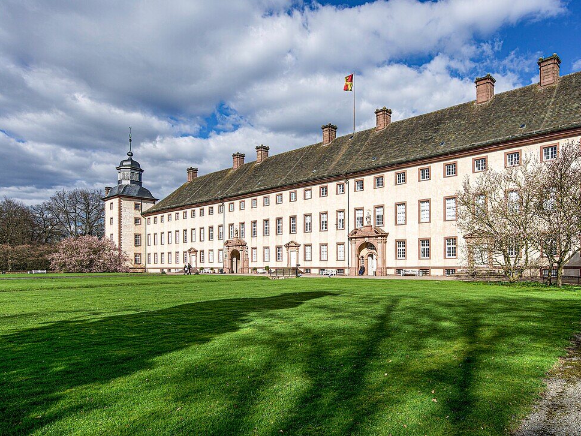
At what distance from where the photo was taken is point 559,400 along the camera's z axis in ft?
16.7

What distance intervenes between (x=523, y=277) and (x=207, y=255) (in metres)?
38.0

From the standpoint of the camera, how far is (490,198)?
25070mm

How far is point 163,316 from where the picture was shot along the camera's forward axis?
1096cm

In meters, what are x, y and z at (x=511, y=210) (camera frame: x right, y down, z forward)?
(12.18, -0.43, 23.53)

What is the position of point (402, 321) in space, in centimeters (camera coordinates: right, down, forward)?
(263, 245, 998)

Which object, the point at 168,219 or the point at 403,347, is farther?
the point at 168,219

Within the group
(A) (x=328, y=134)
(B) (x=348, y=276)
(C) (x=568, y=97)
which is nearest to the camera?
(C) (x=568, y=97)

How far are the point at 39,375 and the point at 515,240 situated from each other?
23.8 m

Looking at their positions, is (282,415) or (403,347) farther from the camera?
(403,347)

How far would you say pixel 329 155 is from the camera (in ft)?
147

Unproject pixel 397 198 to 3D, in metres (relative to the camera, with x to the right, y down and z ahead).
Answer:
(9.15, -1.70, 36.34)

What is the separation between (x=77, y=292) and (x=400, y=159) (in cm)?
2670

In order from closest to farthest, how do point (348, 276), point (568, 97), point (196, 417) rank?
point (196, 417), point (568, 97), point (348, 276)

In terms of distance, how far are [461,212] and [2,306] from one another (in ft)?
87.7

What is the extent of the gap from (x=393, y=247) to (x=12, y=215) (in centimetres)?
5971

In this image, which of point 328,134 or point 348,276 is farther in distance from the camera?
point 328,134

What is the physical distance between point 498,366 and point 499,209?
1992 cm

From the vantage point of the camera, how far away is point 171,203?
6350 cm

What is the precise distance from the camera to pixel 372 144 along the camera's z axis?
1621 inches

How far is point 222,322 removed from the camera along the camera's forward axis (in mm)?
9908

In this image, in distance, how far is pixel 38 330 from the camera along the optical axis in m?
8.83

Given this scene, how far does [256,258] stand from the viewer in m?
49.3
